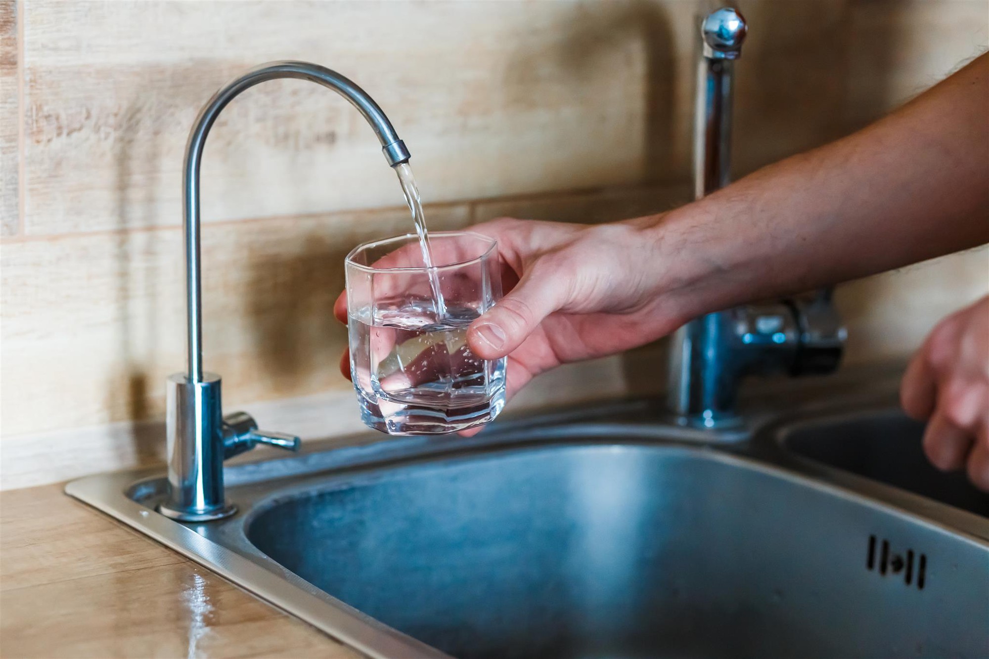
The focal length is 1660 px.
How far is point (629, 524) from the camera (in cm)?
103.6
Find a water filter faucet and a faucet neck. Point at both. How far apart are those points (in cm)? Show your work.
Water filter faucet: pixel (198, 386), depth ≈ 88.6 cm
Faucet neck: pixel (197, 156), depth ≈ 85.7 cm
Offset in the image plane ≈ 11.9 cm
Depth offset = 88.6 − 85.7 = 2.9 cm
Distance = √(offset in the image plane² + depth offset²) = √(11.9² + 2.9²) = 12.2 cm
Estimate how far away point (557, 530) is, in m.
1.029
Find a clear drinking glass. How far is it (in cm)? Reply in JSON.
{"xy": [423, 332], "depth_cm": 79.7}
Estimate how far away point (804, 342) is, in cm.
107.0
